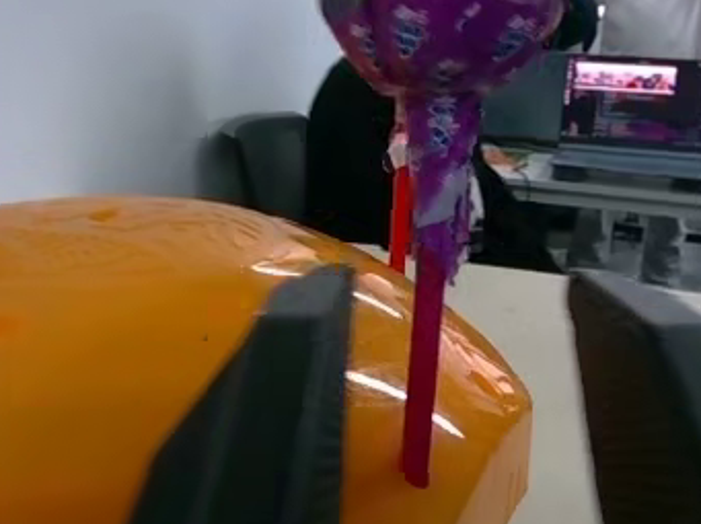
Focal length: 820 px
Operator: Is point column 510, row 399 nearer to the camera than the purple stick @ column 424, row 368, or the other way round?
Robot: The purple stick @ column 424, row 368 is closest.
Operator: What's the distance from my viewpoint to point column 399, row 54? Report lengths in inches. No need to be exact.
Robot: Estimated at 3 in.
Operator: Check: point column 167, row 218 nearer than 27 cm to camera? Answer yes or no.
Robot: Yes
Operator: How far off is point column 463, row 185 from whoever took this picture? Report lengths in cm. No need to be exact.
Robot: It's about 9 cm away.
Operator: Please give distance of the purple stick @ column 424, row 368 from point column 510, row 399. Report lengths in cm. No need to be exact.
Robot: approx 3 cm
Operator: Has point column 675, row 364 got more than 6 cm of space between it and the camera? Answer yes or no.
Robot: Yes
